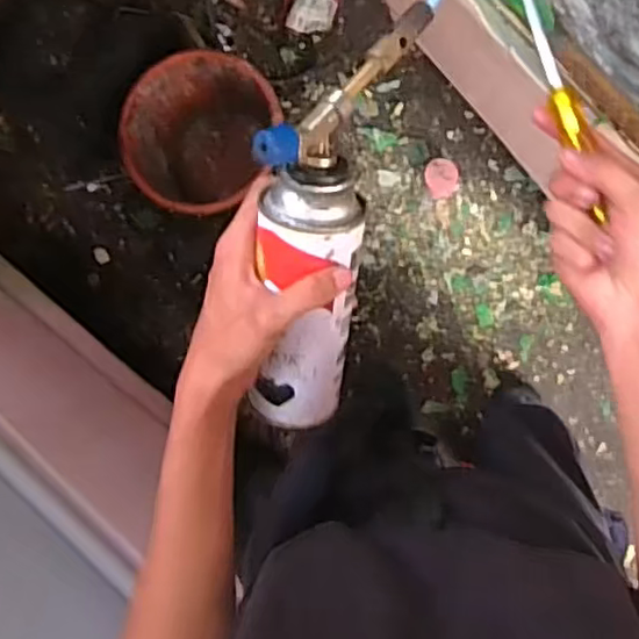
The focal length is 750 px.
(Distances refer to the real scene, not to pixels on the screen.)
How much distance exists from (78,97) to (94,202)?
7.79 inches

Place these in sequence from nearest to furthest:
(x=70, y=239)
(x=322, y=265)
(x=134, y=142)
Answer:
(x=322, y=265), (x=134, y=142), (x=70, y=239)

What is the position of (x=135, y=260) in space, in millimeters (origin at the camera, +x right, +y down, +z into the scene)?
(-362, -116, 1480)

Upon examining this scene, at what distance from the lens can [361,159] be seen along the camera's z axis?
142.7 cm

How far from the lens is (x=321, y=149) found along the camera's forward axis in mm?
433

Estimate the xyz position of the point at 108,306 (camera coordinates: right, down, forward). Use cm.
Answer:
(-41.5, -2.6, 148.2)

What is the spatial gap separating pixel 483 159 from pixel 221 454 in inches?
42.56

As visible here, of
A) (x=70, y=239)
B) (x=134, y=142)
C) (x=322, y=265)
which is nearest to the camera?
(x=322, y=265)

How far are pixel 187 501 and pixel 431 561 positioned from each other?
6.14 inches

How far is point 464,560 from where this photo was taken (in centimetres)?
44.6

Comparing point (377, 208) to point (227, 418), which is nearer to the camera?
point (227, 418)

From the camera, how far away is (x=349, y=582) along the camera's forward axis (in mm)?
427

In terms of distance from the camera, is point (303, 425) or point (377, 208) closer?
point (303, 425)

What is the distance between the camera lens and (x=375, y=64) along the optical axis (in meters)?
0.436

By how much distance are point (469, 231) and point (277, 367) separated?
3.280 ft

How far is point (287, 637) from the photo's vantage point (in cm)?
37.7

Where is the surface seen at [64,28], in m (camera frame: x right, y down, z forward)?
(-0.461, -0.527, 1.365)

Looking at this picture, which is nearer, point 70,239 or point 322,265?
point 322,265

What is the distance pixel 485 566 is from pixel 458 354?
3.287ft

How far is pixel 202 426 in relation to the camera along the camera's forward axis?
0.471 meters

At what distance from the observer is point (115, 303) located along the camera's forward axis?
148.5 centimetres

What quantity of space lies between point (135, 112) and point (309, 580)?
3.484 feet

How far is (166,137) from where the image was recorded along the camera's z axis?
53.86 inches
